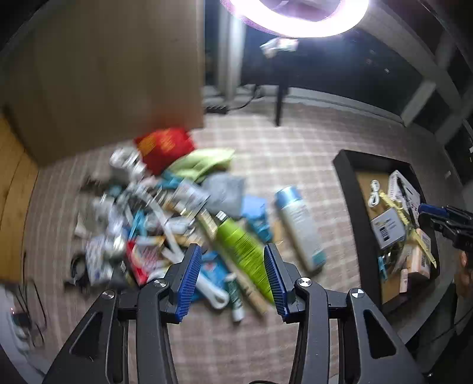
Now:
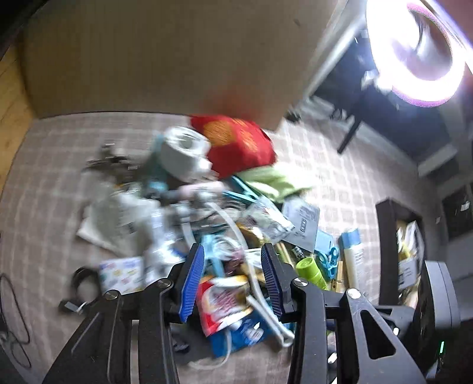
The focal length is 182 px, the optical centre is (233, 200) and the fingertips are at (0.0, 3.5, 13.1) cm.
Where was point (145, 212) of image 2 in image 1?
[104, 209]
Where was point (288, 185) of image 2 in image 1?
[204, 165]
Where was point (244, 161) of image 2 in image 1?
[166, 157]
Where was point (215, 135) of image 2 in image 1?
[145, 146]
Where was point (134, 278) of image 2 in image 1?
[100, 248]
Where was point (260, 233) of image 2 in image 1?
[182, 207]
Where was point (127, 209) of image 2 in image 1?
[96, 209]
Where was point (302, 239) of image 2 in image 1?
[224, 206]
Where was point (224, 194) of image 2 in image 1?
[157, 185]
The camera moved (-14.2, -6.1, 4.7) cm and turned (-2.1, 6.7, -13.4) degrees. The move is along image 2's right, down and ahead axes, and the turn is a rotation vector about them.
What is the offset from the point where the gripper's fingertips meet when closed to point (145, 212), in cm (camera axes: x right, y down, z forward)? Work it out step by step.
Match in image 1: (104, 209)
Lens distortion: too large to triangulate
Depth ≈ 16.9 cm
Right of the camera ≈ -9.0 cm
Down from the camera ≈ 1.2 cm
Offset = (right, down, depth) - fingertips = (-9.0, 1.2, 16.9) - (0.0, 3.5, 13.1) = (-9.0, -2.3, 3.8) cm
If I closed now, would that point be between the fingertips? no
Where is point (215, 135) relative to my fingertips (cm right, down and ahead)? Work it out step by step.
Match in image 1: (145, 146)
Lens distortion: too large to triangulate
Depth ≈ 21.6 cm
Right of the camera ≈ -2.2 cm
Down from the camera ≈ -8.1 cm
Offset = (right, down, depth) - fingertips = (-2.2, -8.1, 21.6) - (0.0, 3.5, 13.1) = (-2.2, -11.6, 8.5) cm
If I closed now, would that point be between the fingertips? no
